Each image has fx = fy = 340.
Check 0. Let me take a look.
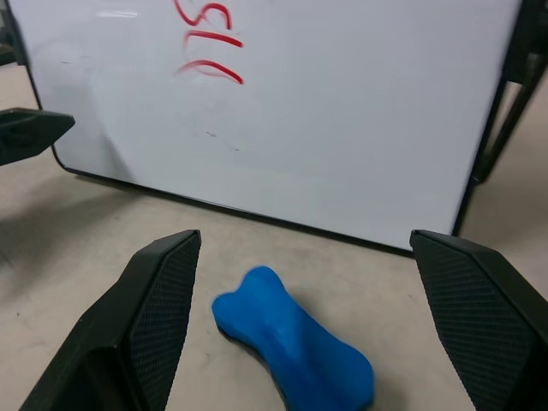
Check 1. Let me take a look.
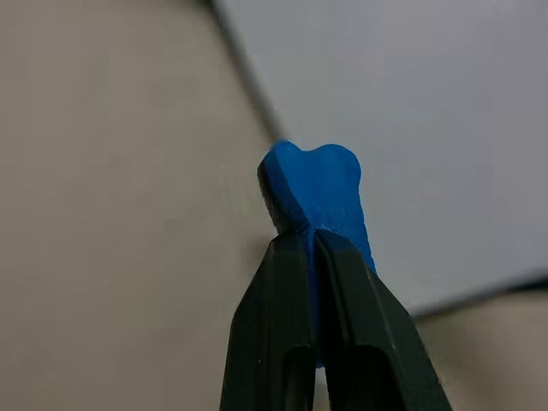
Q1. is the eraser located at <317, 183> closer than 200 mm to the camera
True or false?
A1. true

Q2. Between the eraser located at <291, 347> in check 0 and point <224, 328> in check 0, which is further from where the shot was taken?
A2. point <224, 328> in check 0

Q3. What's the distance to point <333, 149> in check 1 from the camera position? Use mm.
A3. roughly 123 mm

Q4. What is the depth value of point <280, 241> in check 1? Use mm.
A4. roughly 83 mm

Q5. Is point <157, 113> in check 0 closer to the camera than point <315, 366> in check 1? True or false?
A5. false

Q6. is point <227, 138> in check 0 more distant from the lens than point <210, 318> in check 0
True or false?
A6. true

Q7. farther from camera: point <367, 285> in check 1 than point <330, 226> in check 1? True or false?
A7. false

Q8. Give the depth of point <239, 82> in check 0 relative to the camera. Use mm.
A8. roughly 183 mm

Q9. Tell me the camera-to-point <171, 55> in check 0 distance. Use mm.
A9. roughly 193 mm

